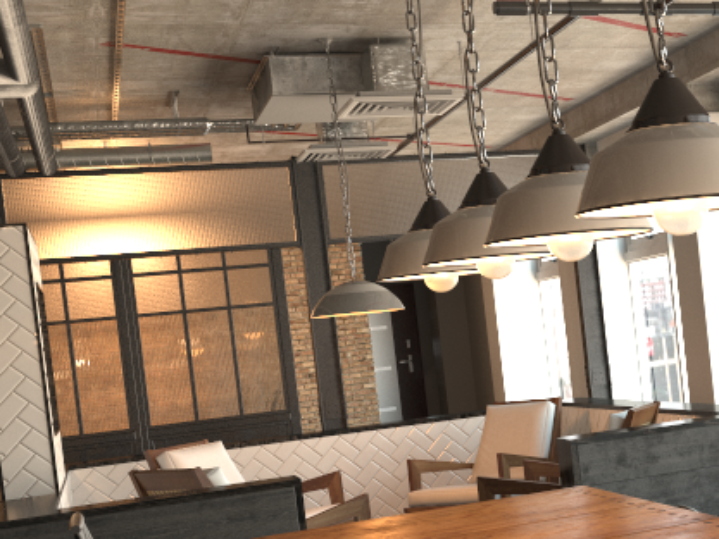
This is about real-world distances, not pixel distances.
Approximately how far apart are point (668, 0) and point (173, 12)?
2.62 m

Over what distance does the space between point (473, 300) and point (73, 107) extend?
7.42 meters

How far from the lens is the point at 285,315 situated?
11952 mm

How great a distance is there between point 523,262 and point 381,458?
5.09m

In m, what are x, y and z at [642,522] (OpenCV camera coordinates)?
(0.76, 0.71, 4.02)

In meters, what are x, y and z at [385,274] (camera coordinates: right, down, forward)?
(0.08, 0.01, 4.37)

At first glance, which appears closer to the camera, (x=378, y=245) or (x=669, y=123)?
(x=669, y=123)

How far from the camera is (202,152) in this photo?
38.1 ft

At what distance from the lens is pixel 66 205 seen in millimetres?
10772

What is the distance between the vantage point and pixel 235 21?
8123 mm

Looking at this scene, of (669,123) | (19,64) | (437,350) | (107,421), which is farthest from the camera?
(437,350)

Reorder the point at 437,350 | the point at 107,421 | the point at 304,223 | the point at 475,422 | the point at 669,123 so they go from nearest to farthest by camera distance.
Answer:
the point at 669,123, the point at 475,422, the point at 304,223, the point at 107,421, the point at 437,350

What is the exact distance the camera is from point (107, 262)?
11820mm

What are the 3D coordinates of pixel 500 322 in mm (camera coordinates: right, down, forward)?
(1356, 525, 14804)

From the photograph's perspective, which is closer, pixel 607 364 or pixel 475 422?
pixel 475 422

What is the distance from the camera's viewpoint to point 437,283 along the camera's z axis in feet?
14.5

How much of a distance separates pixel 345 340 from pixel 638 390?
4.37 metres

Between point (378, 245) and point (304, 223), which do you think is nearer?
point (304, 223)

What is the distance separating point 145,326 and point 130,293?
263mm

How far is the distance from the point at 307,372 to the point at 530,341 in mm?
2327

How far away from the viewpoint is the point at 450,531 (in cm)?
445

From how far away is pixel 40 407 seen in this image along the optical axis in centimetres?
768

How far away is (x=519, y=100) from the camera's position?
36.9 ft
